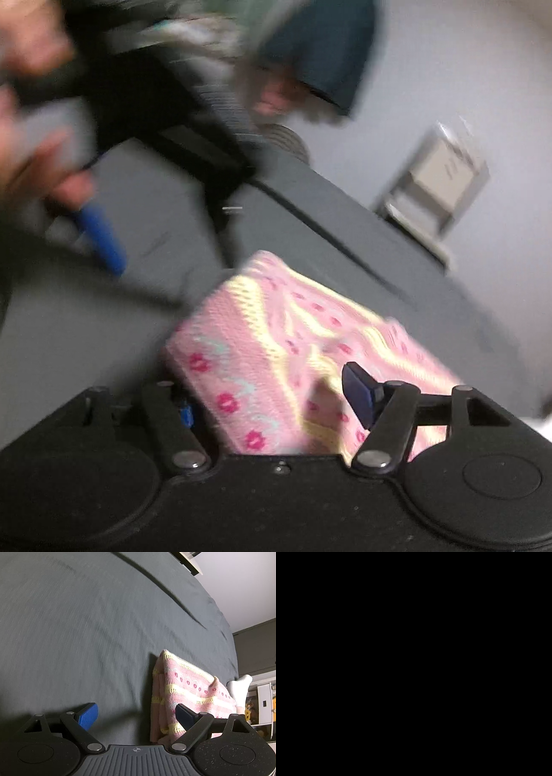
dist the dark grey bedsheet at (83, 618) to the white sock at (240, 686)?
0.535m
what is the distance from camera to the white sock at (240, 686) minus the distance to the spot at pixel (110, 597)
0.223m
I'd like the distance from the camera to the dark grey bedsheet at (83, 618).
0.170m
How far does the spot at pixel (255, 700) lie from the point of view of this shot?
1.490m
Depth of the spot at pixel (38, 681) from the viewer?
0.119m
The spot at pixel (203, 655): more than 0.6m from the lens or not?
No
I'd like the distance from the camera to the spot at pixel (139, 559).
0.284m
